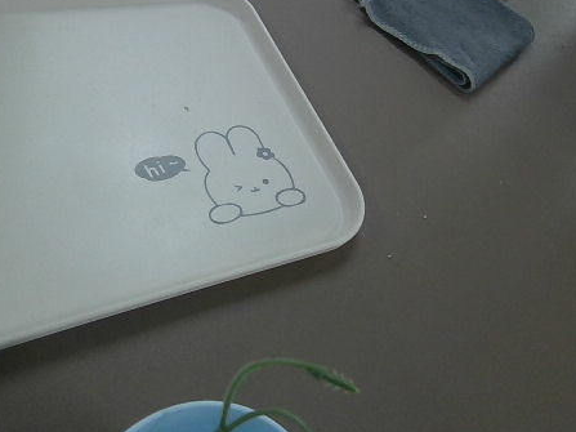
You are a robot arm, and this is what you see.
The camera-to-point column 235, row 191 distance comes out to 0.339 meters.
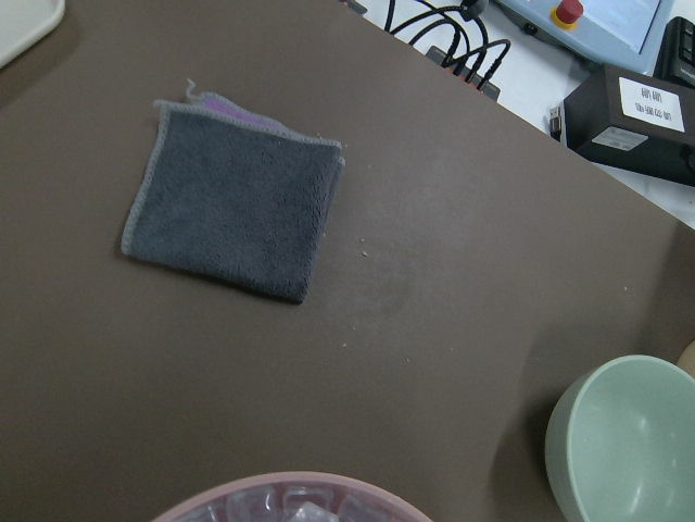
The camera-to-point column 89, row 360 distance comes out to 0.296 meters.
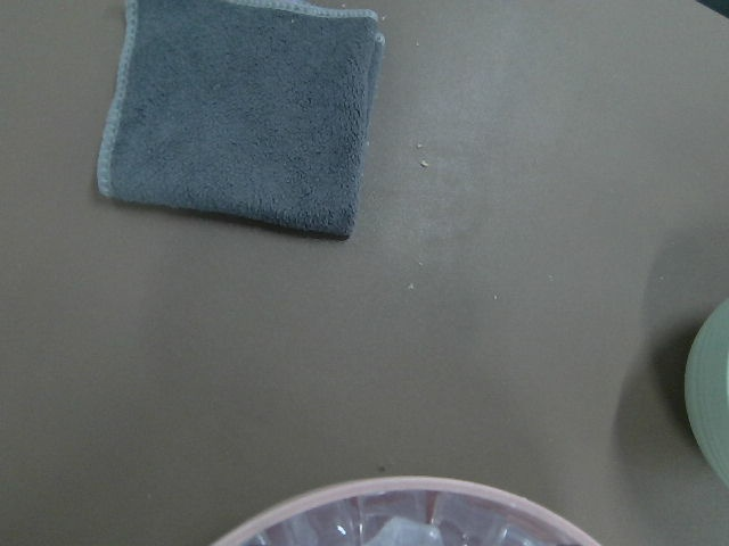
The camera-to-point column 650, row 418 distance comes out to 0.285 meters.
